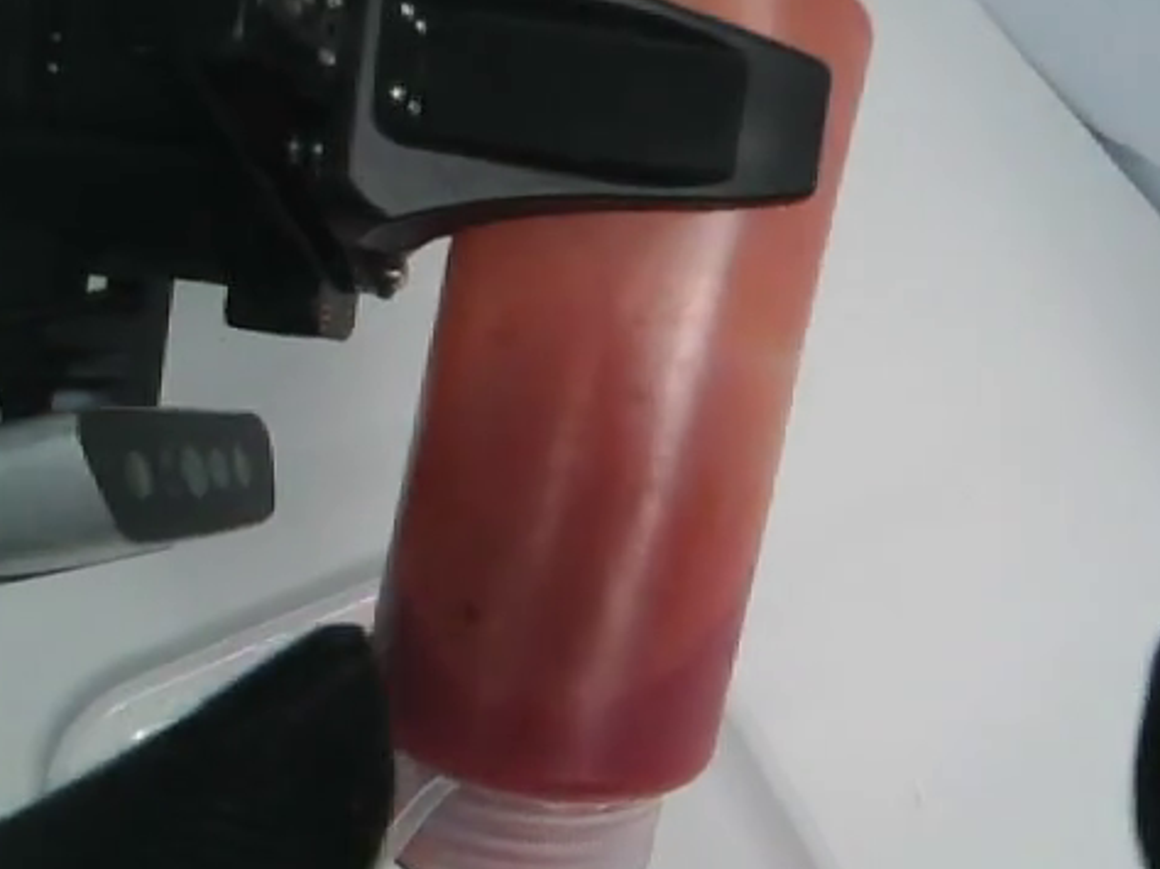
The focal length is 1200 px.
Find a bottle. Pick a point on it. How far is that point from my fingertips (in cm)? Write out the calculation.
Where the fingertips would meet: at (761, 774), depth ≈ 12.0 cm
Bottle: at (613, 348), depth ≈ 19.8 cm
Ahead = object depth - fingertip depth = 19.8 - 12.0 = 7.8 cm
Right of the fingertips ≈ -2.3 cm
Down from the fingertips ≈ -4.8 cm
Total distance = sqrt(ahead^2 + right^2 + down^2) = sqrt(7.8^2 + (-2.3)^2 + (-4.8)^2) = 9.4 cm
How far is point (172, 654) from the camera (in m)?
0.386
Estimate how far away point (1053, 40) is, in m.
0.592
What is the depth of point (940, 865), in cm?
39.6
